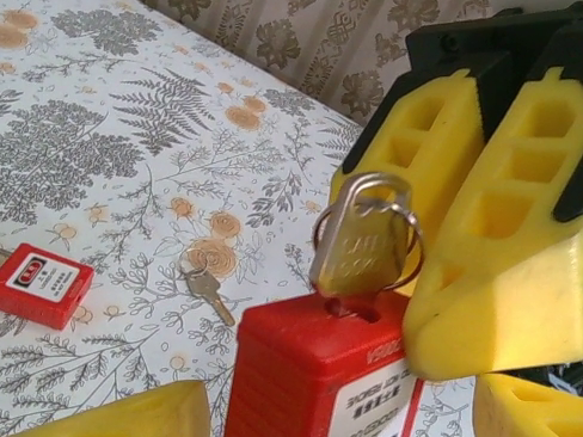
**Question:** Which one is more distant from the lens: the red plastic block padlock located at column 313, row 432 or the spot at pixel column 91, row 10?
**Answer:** spot at pixel column 91, row 10

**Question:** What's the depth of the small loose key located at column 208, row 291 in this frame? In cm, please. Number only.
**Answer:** 35.3

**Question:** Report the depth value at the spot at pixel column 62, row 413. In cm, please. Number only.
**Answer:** 25.9

